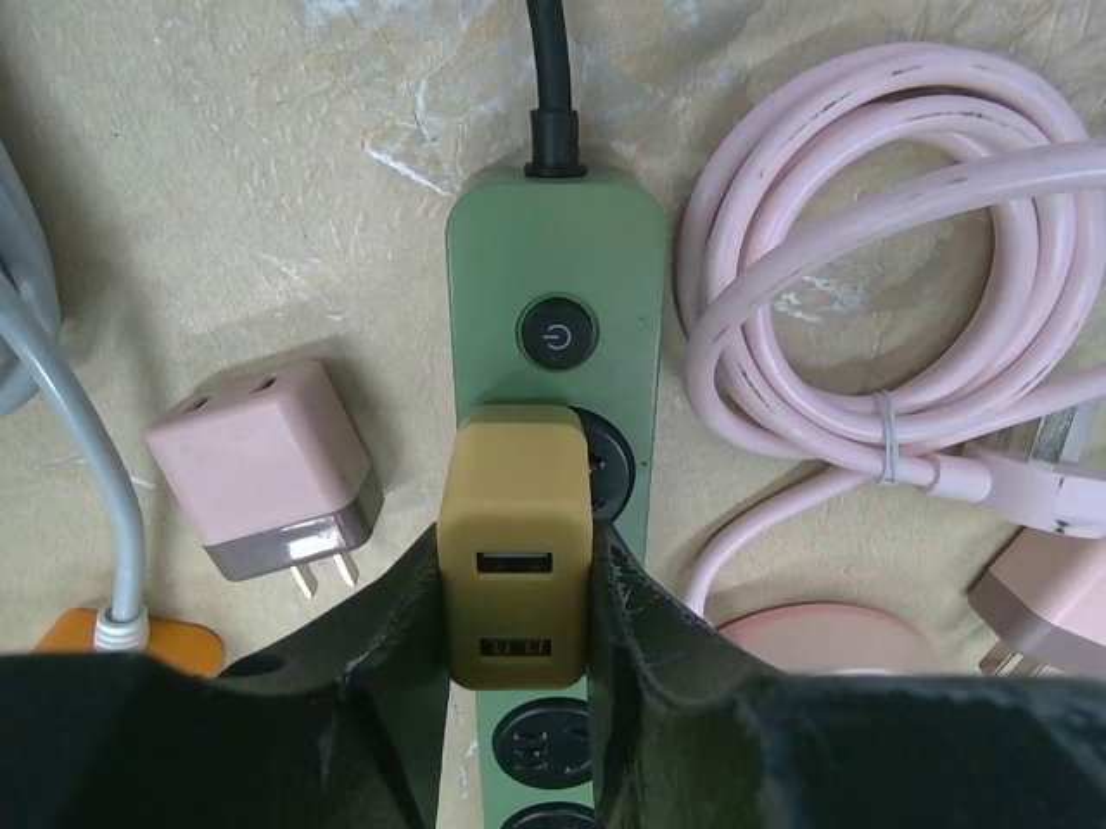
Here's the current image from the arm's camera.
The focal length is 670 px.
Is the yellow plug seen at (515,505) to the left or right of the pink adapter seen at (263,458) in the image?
right
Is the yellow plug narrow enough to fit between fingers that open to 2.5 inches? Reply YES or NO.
YES.
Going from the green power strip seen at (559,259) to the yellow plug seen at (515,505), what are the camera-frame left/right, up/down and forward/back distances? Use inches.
left by 0.3, down by 1.8, back by 1.1
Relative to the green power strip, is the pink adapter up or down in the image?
down
